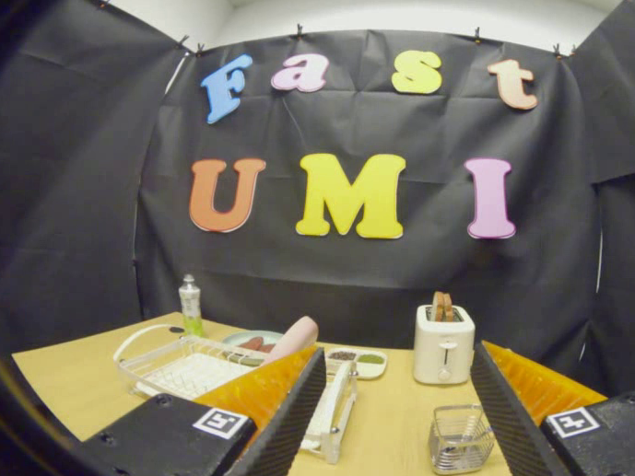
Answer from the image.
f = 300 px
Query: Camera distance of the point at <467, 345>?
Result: roughly 531 millimeters
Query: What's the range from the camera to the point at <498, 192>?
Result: roughly 817 millimeters
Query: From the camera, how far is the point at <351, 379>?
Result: roughly 527 millimeters
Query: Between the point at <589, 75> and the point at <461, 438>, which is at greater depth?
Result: the point at <589, 75>
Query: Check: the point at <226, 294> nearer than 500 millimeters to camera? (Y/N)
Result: N
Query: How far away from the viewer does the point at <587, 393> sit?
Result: roughly 56 millimeters
